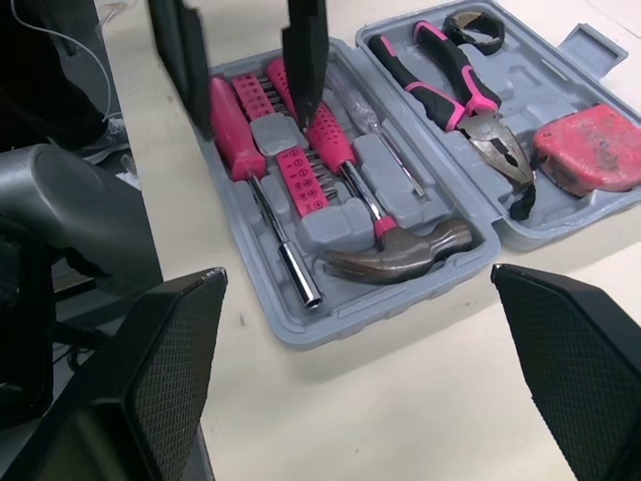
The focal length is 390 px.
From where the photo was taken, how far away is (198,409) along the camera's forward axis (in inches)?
3.16

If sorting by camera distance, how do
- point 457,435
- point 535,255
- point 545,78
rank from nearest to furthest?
point 457,435 < point 535,255 < point 545,78

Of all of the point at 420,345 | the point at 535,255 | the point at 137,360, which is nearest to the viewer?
the point at 137,360

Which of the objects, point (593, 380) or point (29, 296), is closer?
point (593, 380)

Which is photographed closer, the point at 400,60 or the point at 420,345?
the point at 420,345

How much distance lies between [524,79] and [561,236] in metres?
0.121

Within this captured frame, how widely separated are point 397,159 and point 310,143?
53mm

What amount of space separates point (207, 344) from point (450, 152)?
0.619 feet

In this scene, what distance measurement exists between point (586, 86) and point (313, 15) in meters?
0.194

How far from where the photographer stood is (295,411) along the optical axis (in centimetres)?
16.9

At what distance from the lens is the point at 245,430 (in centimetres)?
16.5

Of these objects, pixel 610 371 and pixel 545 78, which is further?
pixel 545 78

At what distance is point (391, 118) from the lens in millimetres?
244

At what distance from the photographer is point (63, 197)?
1.036ft

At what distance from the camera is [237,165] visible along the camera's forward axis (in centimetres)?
22.2

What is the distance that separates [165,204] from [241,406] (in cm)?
12.5

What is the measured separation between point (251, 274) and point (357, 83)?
0.506 feet

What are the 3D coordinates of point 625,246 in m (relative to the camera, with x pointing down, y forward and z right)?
(0.005, 0.212, 0.165)

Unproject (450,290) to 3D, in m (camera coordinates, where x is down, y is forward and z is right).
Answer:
(0.026, 0.196, 0.064)

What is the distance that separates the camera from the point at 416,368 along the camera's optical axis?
17.8 centimetres

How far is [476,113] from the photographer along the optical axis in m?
0.250

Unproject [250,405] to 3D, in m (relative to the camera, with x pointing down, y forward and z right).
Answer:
(0.073, 0.170, -0.031)

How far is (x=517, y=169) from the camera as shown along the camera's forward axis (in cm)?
22.3
